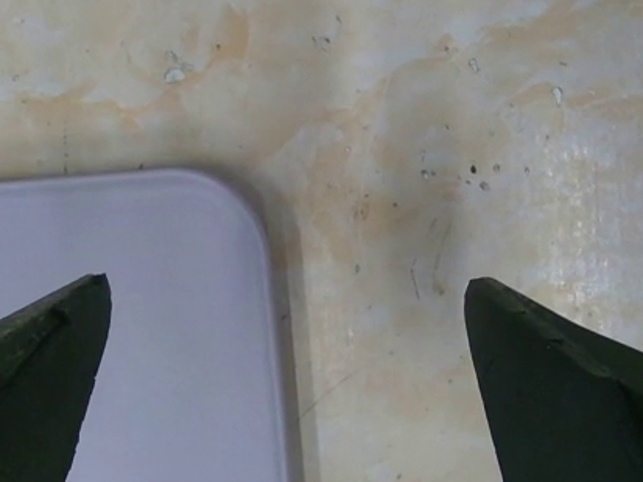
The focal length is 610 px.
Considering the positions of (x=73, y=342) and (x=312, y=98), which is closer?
(x=73, y=342)

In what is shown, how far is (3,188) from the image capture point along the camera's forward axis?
0.24 m

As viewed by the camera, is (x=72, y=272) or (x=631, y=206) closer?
(x=631, y=206)

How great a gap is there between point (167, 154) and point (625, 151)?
164 millimetres

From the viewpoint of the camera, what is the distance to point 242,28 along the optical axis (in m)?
0.22

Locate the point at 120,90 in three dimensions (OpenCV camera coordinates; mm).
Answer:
(-78, -58, 231)

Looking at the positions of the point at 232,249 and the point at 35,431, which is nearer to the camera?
the point at 35,431

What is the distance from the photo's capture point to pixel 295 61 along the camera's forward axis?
0.22 m

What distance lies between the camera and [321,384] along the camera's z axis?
234 millimetres

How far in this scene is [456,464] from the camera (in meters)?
0.23

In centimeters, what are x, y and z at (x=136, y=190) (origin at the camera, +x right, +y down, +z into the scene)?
(-7.1, -2.0, 23.2)

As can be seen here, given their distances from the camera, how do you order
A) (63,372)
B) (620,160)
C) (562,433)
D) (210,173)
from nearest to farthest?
1. (562,433)
2. (63,372)
3. (620,160)
4. (210,173)

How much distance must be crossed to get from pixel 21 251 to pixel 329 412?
0.458ft

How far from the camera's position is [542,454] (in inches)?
4.29

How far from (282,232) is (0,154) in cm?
12.2

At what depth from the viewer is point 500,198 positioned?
215 millimetres

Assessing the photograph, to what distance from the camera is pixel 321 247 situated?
227 millimetres

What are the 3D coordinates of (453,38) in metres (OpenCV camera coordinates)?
(0.046, -0.071, 0.210)

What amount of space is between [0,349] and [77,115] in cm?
16.0

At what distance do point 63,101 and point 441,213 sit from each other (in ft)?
0.50

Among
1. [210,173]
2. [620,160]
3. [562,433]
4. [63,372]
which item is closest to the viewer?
[562,433]

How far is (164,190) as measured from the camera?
0.23 m

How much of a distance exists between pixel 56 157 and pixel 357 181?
0.12 meters
